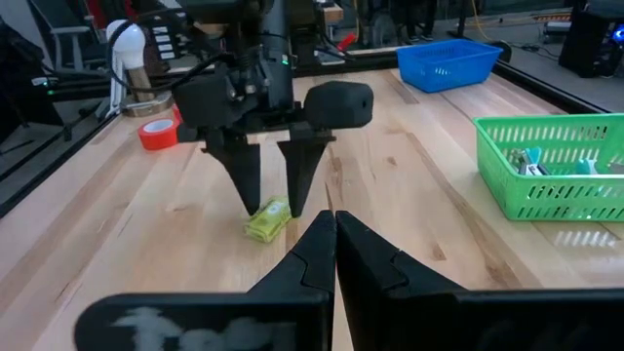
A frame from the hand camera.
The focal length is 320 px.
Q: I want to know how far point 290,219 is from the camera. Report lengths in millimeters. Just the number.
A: 308
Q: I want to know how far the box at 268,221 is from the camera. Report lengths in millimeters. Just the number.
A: 290
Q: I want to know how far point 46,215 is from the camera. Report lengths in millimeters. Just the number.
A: 343
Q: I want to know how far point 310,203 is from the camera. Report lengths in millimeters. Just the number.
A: 327
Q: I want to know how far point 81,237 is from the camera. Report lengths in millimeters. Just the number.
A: 311
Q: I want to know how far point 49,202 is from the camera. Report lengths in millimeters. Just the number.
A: 365
